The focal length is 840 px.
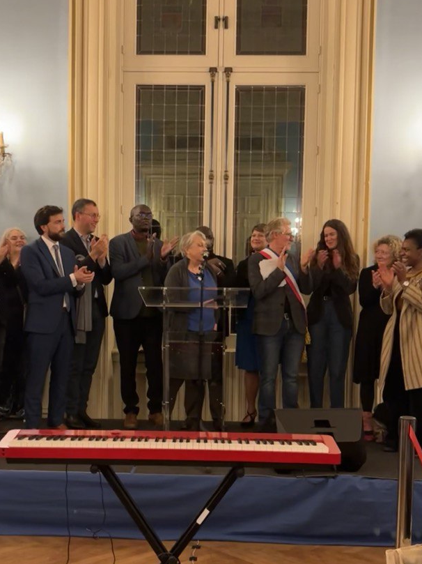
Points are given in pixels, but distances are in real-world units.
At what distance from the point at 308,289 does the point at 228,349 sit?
3.23 ft

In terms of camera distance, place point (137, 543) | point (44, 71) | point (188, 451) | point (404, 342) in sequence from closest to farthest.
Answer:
point (188, 451) → point (137, 543) → point (404, 342) → point (44, 71)

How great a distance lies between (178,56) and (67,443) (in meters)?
4.41

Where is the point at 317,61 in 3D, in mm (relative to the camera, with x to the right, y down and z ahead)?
(814, -1676, 6560)

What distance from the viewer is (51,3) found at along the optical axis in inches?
252

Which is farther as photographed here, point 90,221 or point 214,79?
point 214,79

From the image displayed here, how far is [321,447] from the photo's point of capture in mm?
2827

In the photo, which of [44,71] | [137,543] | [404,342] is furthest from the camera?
[44,71]

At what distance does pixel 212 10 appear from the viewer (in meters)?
6.55

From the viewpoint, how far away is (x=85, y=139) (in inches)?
251

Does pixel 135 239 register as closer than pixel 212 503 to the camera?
No

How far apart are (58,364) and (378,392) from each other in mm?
2204

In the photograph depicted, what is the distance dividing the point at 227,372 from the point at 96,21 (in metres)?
2.79

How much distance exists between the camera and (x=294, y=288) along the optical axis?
553cm

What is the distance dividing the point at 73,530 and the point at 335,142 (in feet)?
11.6

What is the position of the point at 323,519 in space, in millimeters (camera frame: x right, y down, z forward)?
(584, 1228, 4329)

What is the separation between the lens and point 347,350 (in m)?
5.76

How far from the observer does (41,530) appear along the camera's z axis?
14.2ft

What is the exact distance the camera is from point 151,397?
5.82 meters

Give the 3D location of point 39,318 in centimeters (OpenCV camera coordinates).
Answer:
(-104, 22, 509)

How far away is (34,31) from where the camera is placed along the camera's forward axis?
640 cm

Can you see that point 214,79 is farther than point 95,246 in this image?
Yes

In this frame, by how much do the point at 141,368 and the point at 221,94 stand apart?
2.19m
